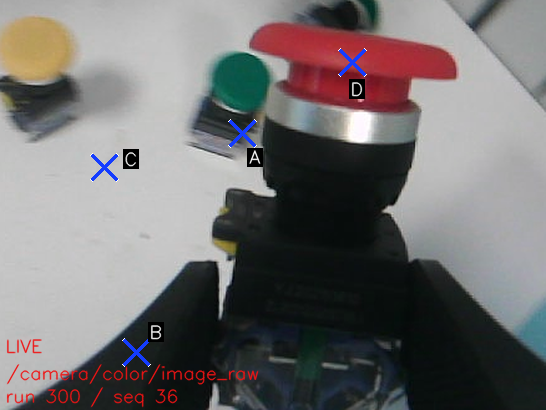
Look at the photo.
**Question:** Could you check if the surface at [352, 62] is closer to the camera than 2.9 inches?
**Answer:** no

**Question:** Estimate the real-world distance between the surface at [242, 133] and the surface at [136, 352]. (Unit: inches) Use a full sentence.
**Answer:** Taking depth into account, the surface at [242, 133] and the surface at [136, 352] are 12.3 inches apart.

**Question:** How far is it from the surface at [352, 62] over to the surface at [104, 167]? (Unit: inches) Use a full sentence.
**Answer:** The segment joining the surface at [352, 62] and the surface at [104, 167] has a length of 12.2 inches.

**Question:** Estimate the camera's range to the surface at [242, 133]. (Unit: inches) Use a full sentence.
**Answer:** The distance from the camera to the surface at [242, 133] is 15.3 inches.

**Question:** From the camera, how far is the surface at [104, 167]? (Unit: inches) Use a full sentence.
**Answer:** The range from the camera to the surface at [104, 167] is 15.4 inches.

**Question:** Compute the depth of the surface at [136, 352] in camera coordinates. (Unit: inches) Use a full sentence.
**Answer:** Measured from the camera, the surface at [136, 352] is 3.3 inches away.

